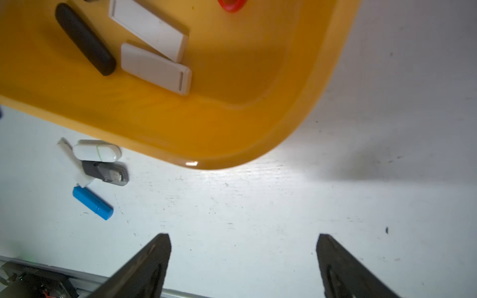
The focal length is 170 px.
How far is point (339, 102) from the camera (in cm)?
10.7
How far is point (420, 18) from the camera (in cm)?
8.6
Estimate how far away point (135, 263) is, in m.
0.075
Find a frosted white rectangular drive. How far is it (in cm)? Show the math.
Location: (130, 15)
Edges: (140, 38), (155, 15)
Size in pixels = √((155 - 140)² + (38 - 15)²) = 27 px
True size ≈ 1.8 cm
Distance = focal length × true size / size in pixels = 170 × 1.8 / 27 = 11.3 cm
